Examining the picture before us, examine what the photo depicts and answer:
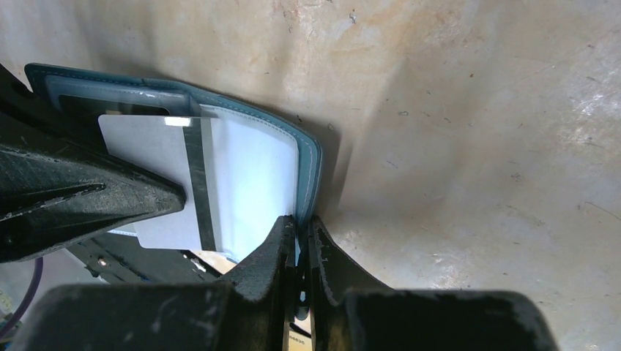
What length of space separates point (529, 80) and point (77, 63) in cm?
22.6

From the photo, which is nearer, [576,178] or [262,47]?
[576,178]

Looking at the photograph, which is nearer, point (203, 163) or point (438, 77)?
point (438, 77)

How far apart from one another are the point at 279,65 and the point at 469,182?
8.2 cm

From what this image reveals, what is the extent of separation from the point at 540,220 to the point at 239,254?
0.480ft

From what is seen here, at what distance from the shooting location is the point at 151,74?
160mm

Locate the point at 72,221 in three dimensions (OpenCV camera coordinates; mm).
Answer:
(-114, 21, 150)

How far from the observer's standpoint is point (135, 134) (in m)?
0.146

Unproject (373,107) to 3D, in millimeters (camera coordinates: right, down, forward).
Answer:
(23, -25, 113)

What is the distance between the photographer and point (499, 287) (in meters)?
0.121

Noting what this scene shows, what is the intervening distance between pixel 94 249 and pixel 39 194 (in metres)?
0.177

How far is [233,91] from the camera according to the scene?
14.0 cm

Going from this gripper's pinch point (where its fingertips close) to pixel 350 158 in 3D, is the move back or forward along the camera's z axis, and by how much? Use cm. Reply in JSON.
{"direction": "back", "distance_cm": 2.2}

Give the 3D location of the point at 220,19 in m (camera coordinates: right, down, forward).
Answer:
(-0.037, -0.064, 0.127)

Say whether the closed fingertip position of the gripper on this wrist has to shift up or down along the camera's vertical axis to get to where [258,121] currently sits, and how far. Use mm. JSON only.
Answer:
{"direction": "up", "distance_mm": 45}

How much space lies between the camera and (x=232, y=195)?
16.4 cm

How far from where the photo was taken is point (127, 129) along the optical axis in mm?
145

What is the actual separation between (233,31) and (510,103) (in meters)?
0.103

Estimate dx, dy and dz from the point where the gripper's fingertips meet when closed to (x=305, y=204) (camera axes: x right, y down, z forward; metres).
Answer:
(0.001, -0.009, -0.010)

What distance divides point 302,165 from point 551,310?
109 mm

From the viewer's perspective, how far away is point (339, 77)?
115 millimetres

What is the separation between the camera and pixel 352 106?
0.117m

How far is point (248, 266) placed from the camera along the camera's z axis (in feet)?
0.280

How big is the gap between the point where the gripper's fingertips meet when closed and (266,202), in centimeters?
2.1

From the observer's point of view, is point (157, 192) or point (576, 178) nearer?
point (576, 178)

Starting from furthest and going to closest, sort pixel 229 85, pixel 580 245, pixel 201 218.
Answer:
pixel 201 218, pixel 229 85, pixel 580 245

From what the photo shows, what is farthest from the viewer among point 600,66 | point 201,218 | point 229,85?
point 201,218
